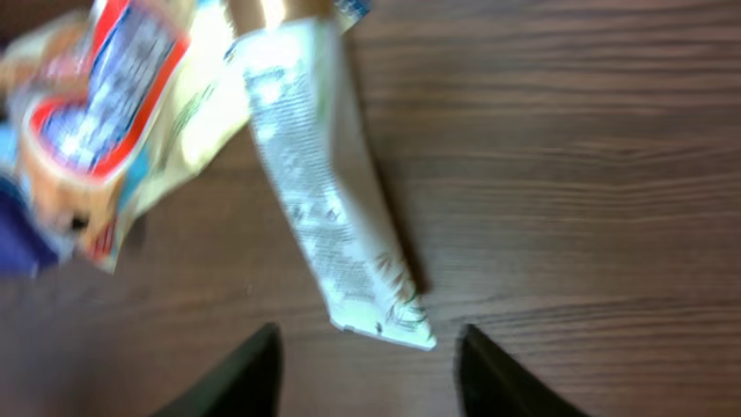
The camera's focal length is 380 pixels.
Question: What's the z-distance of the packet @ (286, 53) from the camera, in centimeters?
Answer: 15.5cm

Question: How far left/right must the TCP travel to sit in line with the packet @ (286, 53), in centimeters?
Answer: left: 3.4cm

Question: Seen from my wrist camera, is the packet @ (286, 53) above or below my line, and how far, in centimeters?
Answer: up: 6.4cm

